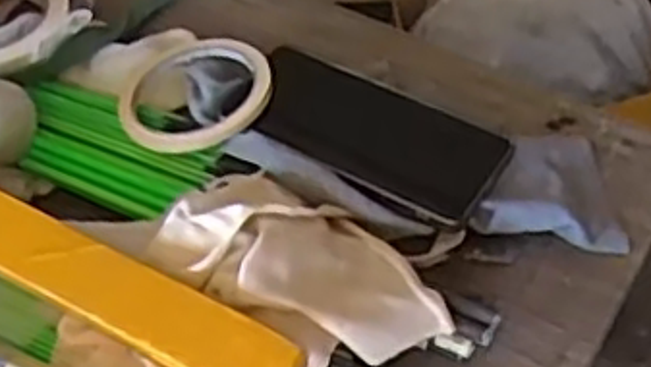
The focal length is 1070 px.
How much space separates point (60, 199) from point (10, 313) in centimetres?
9.2

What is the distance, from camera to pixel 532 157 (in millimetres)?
615

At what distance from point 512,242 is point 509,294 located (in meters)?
0.03

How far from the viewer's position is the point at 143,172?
625mm

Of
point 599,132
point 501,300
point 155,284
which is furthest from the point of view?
point 599,132

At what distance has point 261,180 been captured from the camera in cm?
59.4

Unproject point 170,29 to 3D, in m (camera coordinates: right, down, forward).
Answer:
(-0.104, -0.103, 0.719)

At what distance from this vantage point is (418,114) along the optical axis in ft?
2.03

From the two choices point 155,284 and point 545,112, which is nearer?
point 155,284

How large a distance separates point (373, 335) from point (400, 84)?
191 mm

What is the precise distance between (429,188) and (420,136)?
0.04 metres

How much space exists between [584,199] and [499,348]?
10.1 cm

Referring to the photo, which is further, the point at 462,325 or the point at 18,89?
the point at 18,89

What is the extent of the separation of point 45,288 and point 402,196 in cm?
19.5

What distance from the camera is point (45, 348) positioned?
1.830ft

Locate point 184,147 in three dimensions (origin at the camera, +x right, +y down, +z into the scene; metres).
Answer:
(-0.082, -0.021, 0.621)

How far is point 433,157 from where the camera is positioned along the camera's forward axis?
60.0 cm

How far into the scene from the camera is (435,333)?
0.53m

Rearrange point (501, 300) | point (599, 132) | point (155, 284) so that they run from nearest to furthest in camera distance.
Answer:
point (155, 284) → point (501, 300) → point (599, 132)

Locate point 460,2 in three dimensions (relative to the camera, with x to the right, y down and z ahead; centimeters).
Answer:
(12.7, -17.0, 101.2)

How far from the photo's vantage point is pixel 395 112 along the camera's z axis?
62.0cm

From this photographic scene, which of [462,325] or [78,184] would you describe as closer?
[462,325]

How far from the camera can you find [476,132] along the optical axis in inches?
24.16
